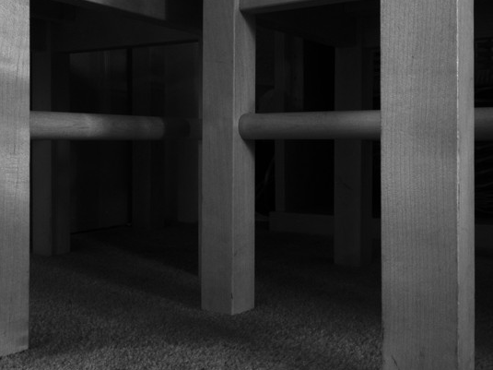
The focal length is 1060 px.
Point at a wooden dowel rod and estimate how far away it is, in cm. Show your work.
Location: (104, 126)
Edge pixels: (30, 125), (191, 128)
Apparent size = √((191 − 30)² + (128 − 125)²) = 161 px
Physical size ≈ 18.0 cm
Depth = focal length × physical size / apparent size = 1060 × 18.0 / 161 = 118.5 cm
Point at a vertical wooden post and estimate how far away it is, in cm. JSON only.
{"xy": [226, 139], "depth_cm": 117.1}
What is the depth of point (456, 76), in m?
0.872
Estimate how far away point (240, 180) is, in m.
1.176
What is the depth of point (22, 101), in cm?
104.5
